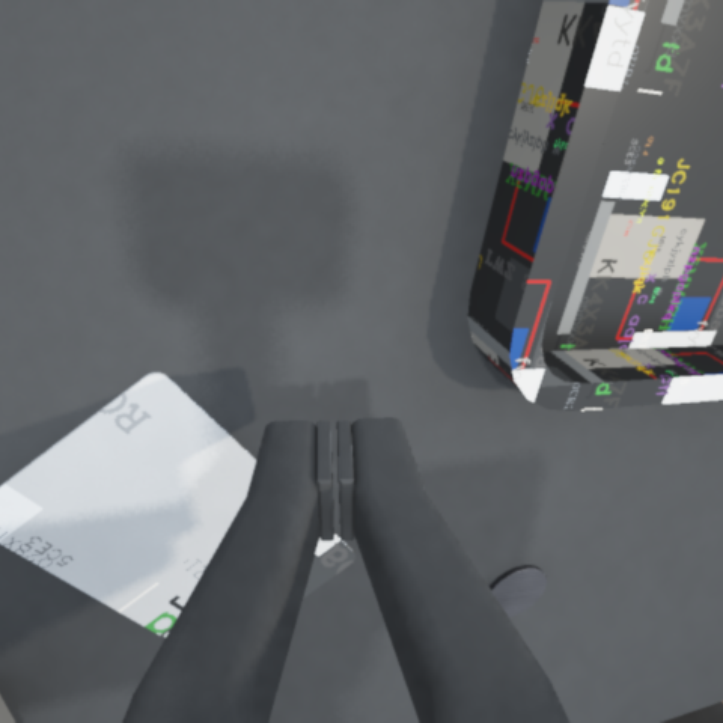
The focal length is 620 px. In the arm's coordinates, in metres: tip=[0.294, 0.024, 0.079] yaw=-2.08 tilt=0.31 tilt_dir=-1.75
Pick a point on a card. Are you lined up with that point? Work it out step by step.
Card: pixel (134, 503)
Where the gripper would land: (291, 365)
Error right in the picture ~ -0.039 m
Error up in the picture ~ -0.029 m
Picture right, in the arm's axes = (cos(yaw), sin(yaw)) = (cos(-2.08), sin(-2.08)) = (-0.487, -0.873)
Picture up, in the arm's axes = (-sin(yaw), cos(yaw)) = (0.873, -0.487)
Move = error right * picture right + error up * picture up = -0.039 * (-0.487, -0.873) + (-0.029) * (0.873, -0.487) = (-0.006, 0.048) m
Target = tip + move = (0.294, 0.024) + (-0.006, 0.048) = (0.288, 0.072) m
Length of the move = sqrt((-0.006)**2 + 0.048**2) = 0.048 m
Lined up (within 0.02 m)? 0.048 >= 0.02, so no
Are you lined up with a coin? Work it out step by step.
Coin: pixel (518, 588)
Where the gripper would land: (291, 365)
Error right in the picture ~ 0.073 m
Error up in the picture ~ -0.102 m
Picture right, in the arm's axes = (cos(yaw), sin(yaw)) = (cos(-2.08), sin(-2.08)) = (-0.487, -0.873)
Picture up, in the arm's axes = (-sin(yaw), cos(yaw)) = (0.873, -0.487)
Move = error right * picture right + error up * picture up = 0.073 * (-0.487, -0.873) + (-0.102) * (0.873, -0.487) = (-0.125, -0.014) m
Target = tip + move = (0.294, 0.024) + (-0.125, -0.014) = (0.169, 0.010) m
Length of the move = sqrt((-0.125)**2 + (-0.014)**2) = 0.126 m
Lined up (within 0.02 m)? 0.126 >= 0.02, so no
